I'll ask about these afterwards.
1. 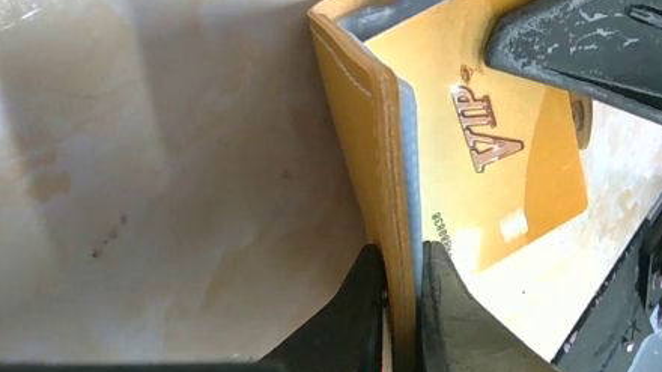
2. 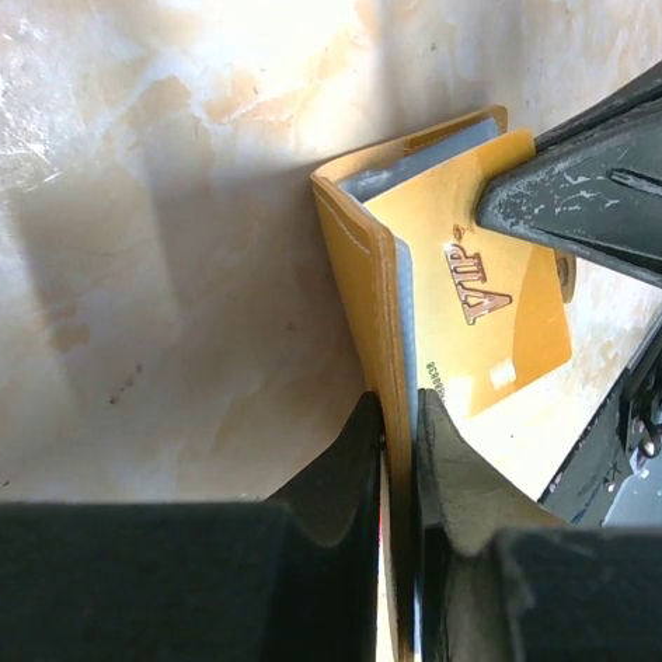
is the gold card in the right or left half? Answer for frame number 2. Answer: right
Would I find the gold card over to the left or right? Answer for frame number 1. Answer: right
